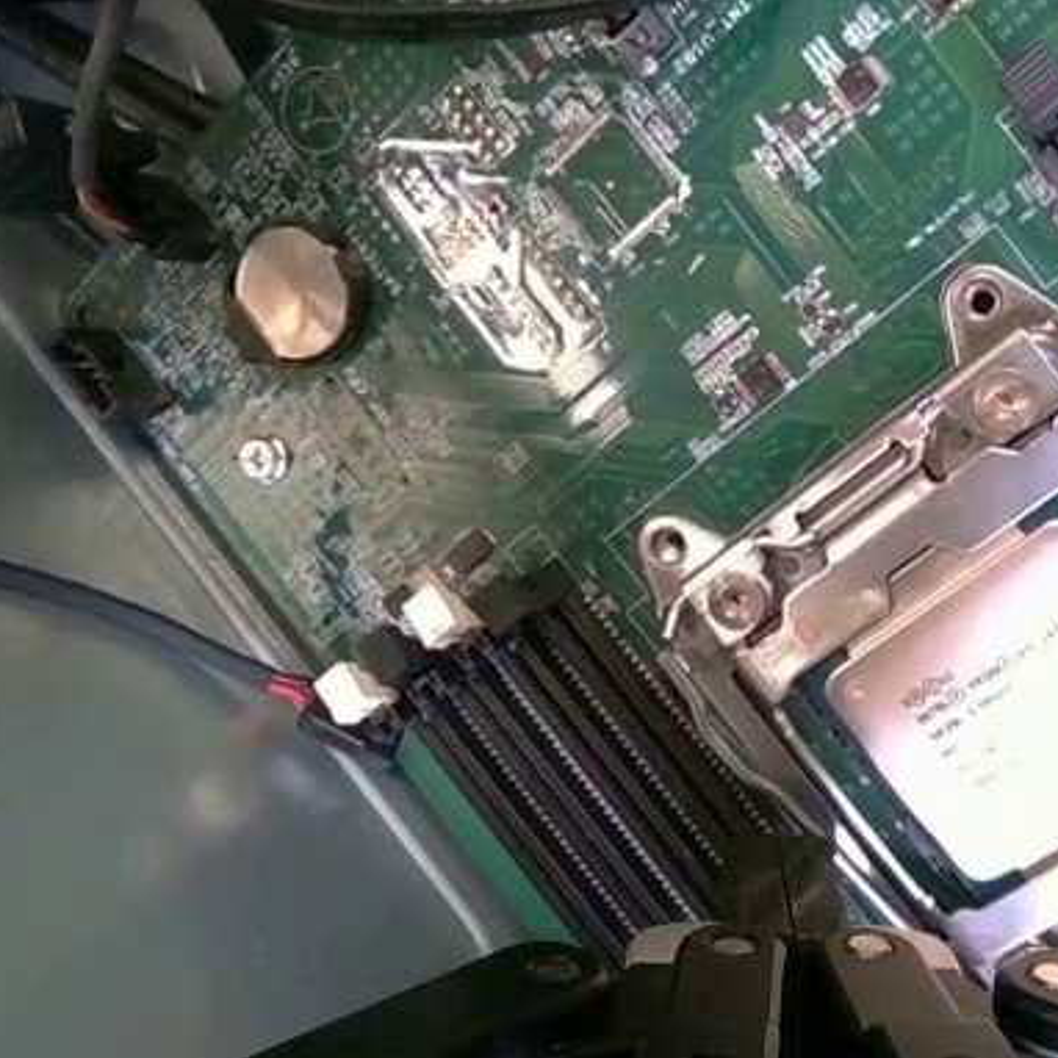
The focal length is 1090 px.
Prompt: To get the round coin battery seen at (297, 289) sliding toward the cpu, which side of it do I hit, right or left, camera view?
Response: Left.

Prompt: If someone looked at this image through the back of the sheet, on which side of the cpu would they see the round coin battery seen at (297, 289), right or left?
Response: Right.

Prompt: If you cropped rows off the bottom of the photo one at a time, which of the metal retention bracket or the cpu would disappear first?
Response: The cpu.

